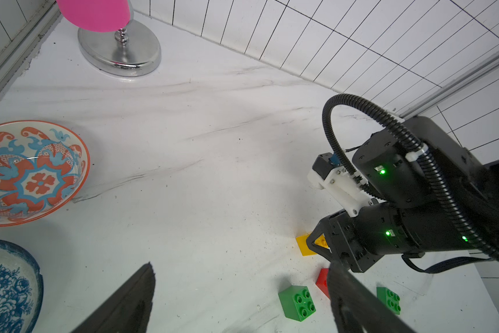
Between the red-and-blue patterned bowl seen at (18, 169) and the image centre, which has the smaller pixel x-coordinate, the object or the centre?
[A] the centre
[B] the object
B
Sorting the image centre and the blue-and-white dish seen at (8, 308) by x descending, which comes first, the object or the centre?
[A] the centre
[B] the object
A
